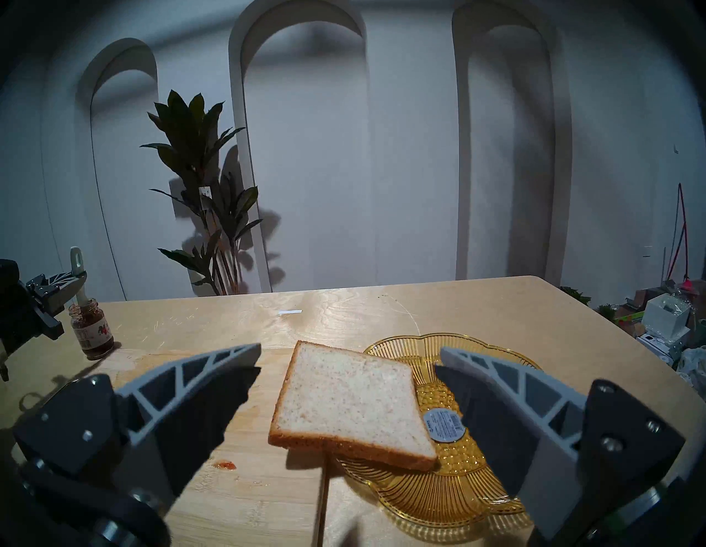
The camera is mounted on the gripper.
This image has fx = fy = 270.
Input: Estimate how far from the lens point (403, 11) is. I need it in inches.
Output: 49.9in
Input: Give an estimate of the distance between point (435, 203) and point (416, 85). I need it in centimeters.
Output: 68.6cm
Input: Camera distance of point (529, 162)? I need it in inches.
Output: 66.5in
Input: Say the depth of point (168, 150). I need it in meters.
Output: 1.258m
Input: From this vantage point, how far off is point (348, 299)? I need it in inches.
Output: 20.8in
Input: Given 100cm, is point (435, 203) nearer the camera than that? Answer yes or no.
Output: no
